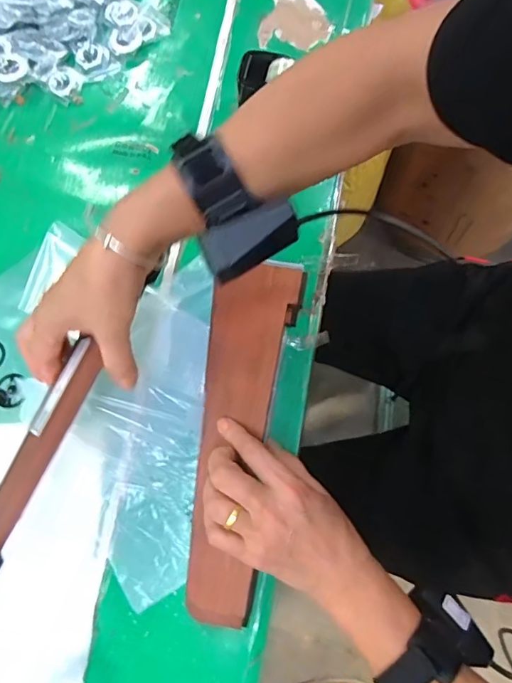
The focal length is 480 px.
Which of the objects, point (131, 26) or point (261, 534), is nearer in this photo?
point (261, 534)

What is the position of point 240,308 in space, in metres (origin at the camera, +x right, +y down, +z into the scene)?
(-0.010, -0.028, 0.436)

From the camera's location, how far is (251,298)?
436mm

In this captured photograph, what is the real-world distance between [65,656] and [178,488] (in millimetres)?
164

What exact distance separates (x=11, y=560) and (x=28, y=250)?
0.30 meters

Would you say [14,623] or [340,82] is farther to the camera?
[14,623]

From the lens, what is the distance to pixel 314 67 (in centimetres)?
28.5

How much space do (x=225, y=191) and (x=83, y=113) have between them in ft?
0.98

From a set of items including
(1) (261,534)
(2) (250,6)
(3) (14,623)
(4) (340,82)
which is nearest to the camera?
(4) (340,82)

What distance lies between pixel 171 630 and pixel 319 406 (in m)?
0.69

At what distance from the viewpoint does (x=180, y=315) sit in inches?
18.27

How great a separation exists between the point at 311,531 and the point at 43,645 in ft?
0.85

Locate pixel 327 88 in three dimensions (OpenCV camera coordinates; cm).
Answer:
(4.5, -14.9, 28.4)

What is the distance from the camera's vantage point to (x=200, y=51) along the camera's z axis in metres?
0.53

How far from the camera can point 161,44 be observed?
0.54 meters

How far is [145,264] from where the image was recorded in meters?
0.34

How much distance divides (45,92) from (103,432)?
1.218 ft

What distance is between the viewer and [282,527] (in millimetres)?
358

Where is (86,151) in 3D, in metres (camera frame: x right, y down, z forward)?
(-0.171, -0.195, 0.515)

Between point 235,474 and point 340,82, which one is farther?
point 235,474

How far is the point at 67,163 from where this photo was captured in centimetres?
51.4

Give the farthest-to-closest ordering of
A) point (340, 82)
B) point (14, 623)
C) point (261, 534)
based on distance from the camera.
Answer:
point (14, 623) → point (261, 534) → point (340, 82)

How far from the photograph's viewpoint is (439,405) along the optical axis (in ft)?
1.44
